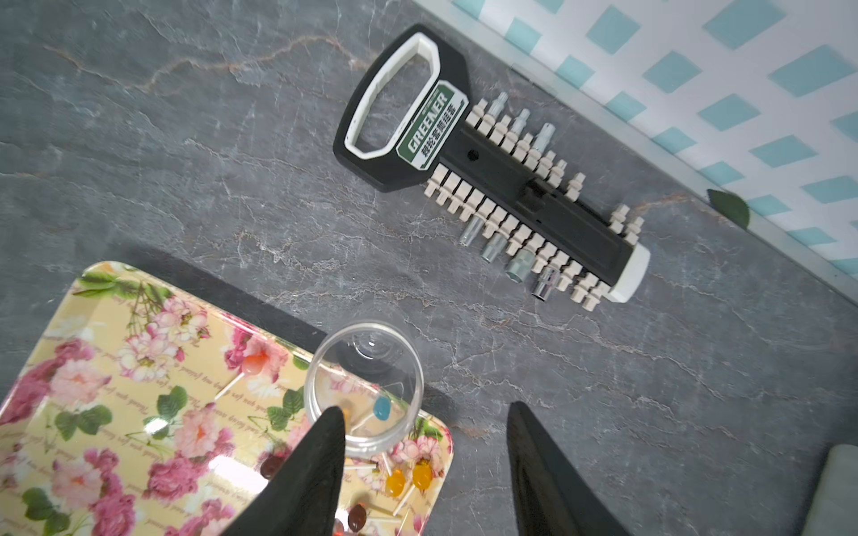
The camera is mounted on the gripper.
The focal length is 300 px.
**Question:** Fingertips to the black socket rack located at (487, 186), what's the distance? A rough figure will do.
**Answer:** 20 cm

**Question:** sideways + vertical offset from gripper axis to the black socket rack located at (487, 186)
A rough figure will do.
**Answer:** right: 5 cm, up: 3 cm

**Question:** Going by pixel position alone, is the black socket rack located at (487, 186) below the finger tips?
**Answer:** no

